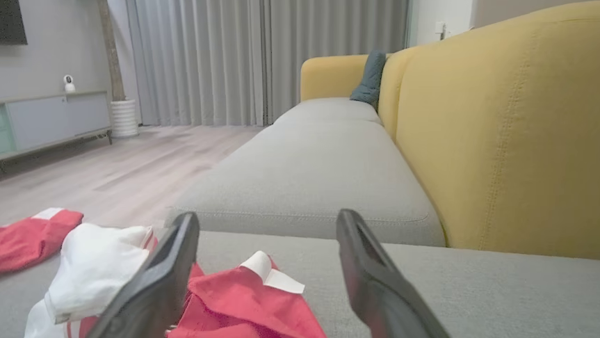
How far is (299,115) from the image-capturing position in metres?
1.893

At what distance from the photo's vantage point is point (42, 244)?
0.400m

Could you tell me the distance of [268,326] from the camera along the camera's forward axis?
0.224 m

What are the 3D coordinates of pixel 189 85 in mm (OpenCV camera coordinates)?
(-1288, -974, 3942)

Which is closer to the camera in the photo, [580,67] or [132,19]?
[580,67]

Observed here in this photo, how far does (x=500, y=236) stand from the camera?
1.824 ft

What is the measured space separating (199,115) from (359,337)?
4011mm

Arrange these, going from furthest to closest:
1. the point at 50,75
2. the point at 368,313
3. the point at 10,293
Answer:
the point at 50,75 → the point at 10,293 → the point at 368,313

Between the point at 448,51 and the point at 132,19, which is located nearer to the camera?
the point at 448,51

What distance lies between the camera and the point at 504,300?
0.334 metres

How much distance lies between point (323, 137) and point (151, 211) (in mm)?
879

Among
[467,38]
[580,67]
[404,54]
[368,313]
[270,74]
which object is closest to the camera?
[368,313]

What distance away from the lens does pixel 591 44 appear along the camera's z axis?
47.5 cm

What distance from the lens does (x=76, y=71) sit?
10.004 ft

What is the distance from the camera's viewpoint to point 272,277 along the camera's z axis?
287 millimetres

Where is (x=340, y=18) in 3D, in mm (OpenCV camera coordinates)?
(388, -1490, 3569)

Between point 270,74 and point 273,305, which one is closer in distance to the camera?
point 273,305

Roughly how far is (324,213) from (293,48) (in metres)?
3.337

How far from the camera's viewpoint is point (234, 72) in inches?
150.62

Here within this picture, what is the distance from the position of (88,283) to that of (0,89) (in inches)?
118.73

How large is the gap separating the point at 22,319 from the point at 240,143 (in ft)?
8.936

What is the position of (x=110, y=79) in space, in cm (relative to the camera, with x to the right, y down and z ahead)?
(-187.8, -89.4, 328.1)

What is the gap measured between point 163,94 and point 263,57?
4.300 ft
